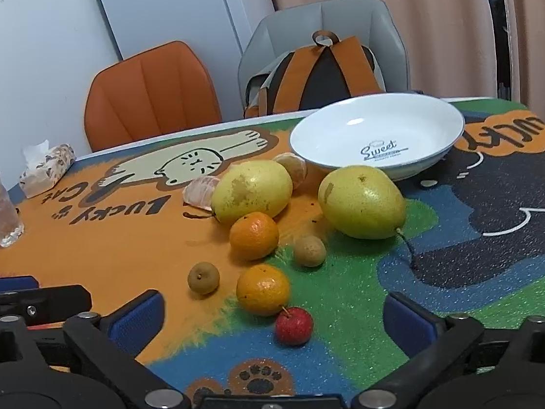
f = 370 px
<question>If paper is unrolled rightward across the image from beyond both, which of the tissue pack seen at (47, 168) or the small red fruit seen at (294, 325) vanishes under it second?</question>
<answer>the small red fruit</answer>
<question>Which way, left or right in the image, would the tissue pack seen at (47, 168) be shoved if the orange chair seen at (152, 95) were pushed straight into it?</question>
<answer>left</answer>
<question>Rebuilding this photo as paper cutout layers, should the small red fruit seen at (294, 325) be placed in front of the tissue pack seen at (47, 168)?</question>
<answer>yes</answer>
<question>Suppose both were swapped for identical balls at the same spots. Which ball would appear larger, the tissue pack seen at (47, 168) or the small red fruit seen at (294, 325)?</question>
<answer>the small red fruit</answer>
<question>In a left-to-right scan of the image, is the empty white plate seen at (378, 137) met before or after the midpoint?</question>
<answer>after</answer>
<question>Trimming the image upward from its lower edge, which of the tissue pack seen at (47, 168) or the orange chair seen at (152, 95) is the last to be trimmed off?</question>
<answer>the orange chair</answer>
